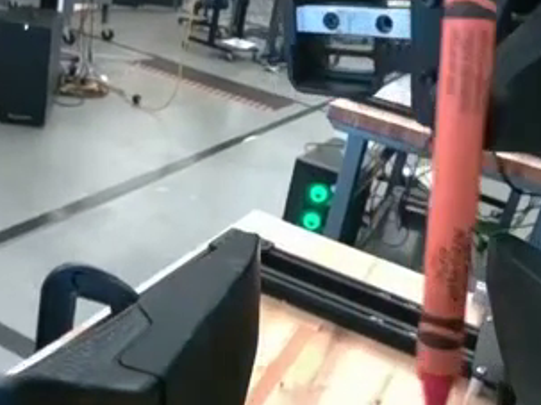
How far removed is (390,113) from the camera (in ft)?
5.511

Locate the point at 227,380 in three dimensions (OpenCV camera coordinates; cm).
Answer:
(-0.6, 2.4, 8.2)

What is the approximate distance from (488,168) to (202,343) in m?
1.563

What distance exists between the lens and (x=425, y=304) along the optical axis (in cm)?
10.8

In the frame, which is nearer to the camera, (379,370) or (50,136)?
(379,370)

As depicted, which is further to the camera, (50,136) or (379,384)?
(50,136)

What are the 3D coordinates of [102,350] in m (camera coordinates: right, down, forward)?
(-0.018, 0.016, 0.065)

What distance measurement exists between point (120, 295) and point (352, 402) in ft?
0.762

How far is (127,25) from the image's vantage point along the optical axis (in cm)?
625.6

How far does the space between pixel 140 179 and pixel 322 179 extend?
128.2 cm

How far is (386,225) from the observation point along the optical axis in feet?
8.804

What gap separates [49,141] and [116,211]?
0.880m

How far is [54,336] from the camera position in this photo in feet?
1.914

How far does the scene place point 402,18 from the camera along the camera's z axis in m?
0.182

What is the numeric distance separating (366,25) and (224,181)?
3.121 metres

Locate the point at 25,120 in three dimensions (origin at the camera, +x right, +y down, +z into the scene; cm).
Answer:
(-141.0, -48.4, 348.7)

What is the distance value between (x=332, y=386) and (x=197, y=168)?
2905 millimetres

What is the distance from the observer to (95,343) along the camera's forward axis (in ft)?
0.220

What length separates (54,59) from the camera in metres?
3.397

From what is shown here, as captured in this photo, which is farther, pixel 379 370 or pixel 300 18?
pixel 379 370

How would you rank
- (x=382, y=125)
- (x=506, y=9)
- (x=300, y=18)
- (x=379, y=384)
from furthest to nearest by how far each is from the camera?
1. (x=382, y=125)
2. (x=379, y=384)
3. (x=300, y=18)
4. (x=506, y=9)

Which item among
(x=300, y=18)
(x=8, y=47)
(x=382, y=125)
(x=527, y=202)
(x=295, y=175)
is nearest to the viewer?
(x=300, y=18)

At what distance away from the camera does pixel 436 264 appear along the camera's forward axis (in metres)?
0.105
